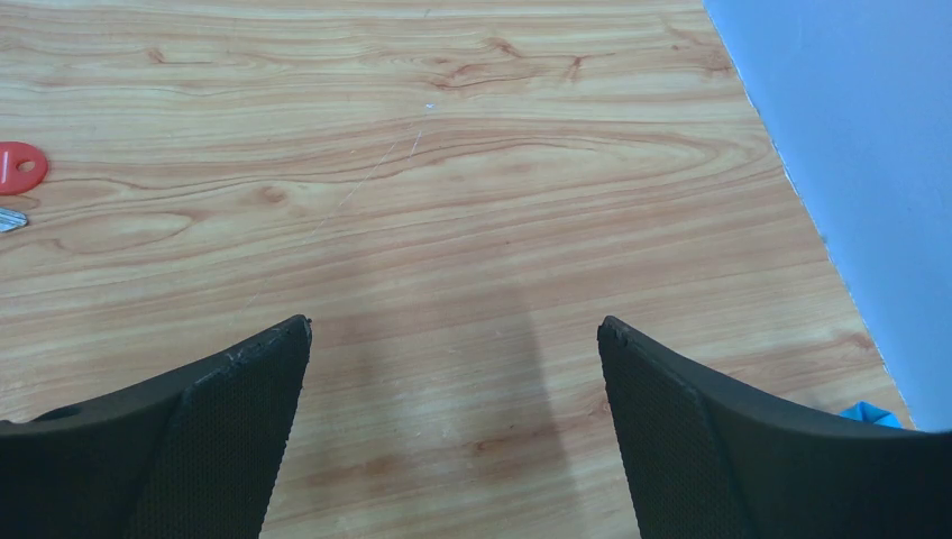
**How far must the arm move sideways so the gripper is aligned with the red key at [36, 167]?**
15.7 cm to the left

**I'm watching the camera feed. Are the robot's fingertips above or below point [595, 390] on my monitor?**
Above

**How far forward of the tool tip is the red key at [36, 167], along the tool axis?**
About 6.2 cm

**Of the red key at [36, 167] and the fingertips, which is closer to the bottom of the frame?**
The fingertips

